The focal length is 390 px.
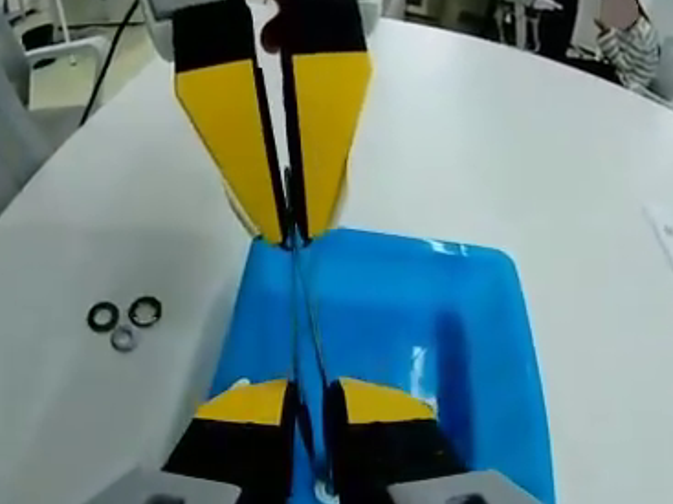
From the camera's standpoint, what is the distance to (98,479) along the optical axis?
127mm

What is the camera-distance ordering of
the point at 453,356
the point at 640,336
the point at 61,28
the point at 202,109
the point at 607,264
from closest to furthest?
1. the point at 202,109
2. the point at 453,356
3. the point at 640,336
4. the point at 607,264
5. the point at 61,28

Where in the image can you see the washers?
(99, 316)

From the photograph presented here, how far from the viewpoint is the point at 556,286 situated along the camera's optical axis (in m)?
0.24

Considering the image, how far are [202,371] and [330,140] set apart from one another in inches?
5.31

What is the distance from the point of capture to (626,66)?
1.40m

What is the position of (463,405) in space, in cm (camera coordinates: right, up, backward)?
(6.2, -7.6, -17.3)

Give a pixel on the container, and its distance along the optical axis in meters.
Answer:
(463, 328), 0.197 meters

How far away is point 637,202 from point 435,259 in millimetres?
315

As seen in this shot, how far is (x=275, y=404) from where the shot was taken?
3.69 inches

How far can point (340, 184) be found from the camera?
0.299 ft

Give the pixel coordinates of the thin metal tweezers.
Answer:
(296,310)

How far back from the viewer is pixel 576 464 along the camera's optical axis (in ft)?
0.51

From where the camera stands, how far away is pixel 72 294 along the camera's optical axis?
0.609 feet

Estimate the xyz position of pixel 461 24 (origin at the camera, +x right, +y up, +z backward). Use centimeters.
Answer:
(92.3, 160.2, -233.9)

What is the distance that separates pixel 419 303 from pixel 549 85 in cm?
51.0

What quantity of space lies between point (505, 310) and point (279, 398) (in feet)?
0.38

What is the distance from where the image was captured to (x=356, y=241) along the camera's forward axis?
0.570ft

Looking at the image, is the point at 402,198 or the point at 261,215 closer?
the point at 261,215

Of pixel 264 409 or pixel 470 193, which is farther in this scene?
pixel 470 193
